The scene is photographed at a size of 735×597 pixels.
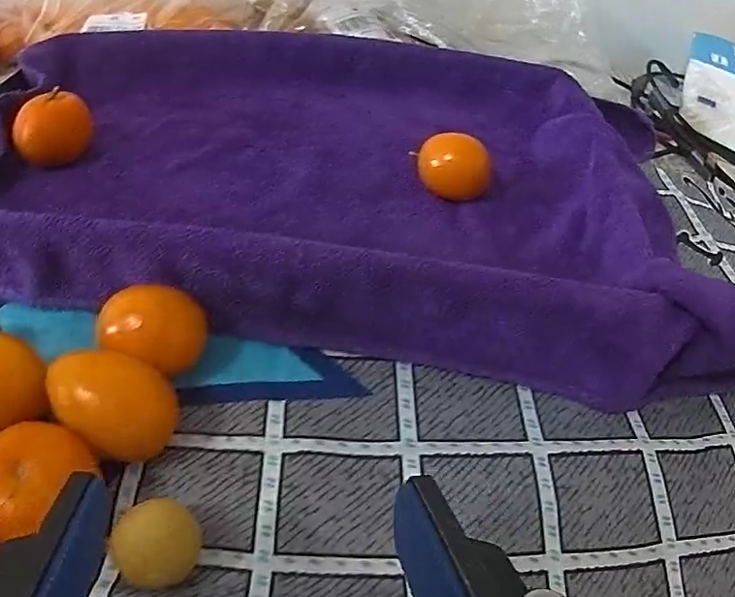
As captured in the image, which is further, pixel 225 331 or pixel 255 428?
pixel 225 331

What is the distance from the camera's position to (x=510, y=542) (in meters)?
0.162

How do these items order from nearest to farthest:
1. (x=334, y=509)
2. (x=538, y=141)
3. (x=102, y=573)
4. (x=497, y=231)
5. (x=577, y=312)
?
1. (x=102, y=573)
2. (x=334, y=509)
3. (x=577, y=312)
4. (x=497, y=231)
5. (x=538, y=141)

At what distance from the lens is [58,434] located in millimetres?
144

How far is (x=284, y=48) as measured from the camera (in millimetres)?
339

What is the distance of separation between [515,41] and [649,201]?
0.217 meters

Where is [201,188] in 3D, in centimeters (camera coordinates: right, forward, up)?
(-7.5, 26.4, 5.1)

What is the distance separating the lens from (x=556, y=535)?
0.539ft

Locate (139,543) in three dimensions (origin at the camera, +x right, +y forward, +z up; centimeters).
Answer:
(-5.5, 13.2, -6.1)

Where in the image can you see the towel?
(286, 227)

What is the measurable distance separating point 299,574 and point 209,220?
6.10 inches

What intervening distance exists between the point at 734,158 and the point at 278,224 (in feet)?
1.140

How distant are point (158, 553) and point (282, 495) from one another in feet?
0.142

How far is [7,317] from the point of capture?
20.2 centimetres

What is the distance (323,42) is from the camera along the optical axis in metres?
0.339

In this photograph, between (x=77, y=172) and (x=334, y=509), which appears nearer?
(x=334, y=509)

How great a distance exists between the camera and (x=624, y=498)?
174 mm

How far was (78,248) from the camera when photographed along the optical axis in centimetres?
19.3
